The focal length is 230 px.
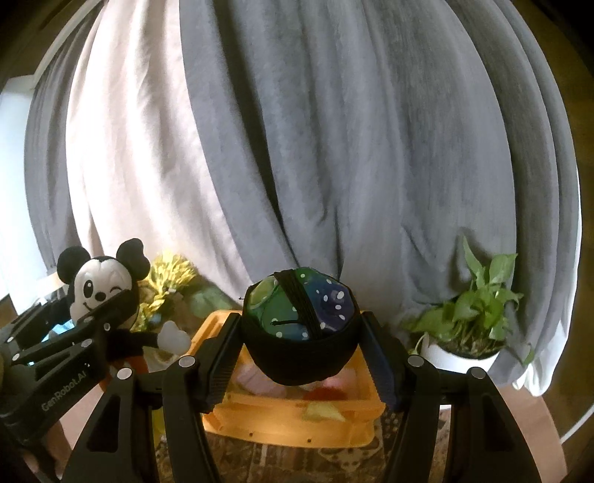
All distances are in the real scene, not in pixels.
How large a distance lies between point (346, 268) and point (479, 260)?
0.220 m

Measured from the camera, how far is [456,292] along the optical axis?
0.375 m

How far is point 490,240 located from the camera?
0.830ft

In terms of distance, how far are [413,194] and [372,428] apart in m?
0.399

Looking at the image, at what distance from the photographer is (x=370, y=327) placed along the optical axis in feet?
0.320

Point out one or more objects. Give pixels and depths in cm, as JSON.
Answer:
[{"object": "yellow plastic storage bin", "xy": [297, 424], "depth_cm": 25.2}, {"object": "white pot", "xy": [456, 360], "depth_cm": 23.0}]

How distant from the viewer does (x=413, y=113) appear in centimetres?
28.8

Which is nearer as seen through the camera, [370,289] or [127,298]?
[127,298]

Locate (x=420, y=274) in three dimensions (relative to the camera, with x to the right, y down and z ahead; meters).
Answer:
(0.243, 0.038, 0.418)

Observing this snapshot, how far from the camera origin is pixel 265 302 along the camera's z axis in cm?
10.1

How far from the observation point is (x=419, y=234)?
381 mm

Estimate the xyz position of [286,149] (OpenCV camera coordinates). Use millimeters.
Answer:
(-20, -154, 310)

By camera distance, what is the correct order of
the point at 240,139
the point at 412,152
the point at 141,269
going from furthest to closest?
the point at 412,152
the point at 240,139
the point at 141,269

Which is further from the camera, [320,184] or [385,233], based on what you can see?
[320,184]

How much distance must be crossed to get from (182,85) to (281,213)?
14.70 inches

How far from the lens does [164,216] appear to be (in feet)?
1.264

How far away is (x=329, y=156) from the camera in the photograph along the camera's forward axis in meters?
0.345

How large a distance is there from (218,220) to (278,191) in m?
0.183
